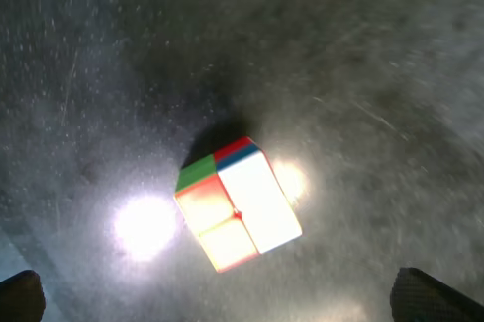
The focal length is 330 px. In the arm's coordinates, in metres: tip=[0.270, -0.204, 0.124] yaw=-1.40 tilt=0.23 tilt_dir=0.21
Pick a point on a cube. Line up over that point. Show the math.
Cube: at (238, 201)
Spot straight below the gripper: (201, 204)
Error right in the image ≈ 0.019 m
Error up in the image ≈ 0.002 m
Image right, in the arm's axes = (cos(yaw), sin(yaw)) = (cos(-1.40), sin(-1.40)) = (0.170, -0.985)
Image up, in the arm's axes = (-sin(yaw), cos(yaw)) = (0.985, 0.170)
Move = error right × image right + error up × image up = 0.019 × (0.170, -0.985) + 0.002 × (0.985, 0.170) = (0.005, -0.018) m
Goal = tip + move = (0.270, -0.204) + (0.005, -0.018) = (0.275, -0.222) m
Distance to move = √(0.005² + (-0.018)²) = 0.019 m
Lined up already (within 0.02 m)? 0.019 < 0.02, so yes
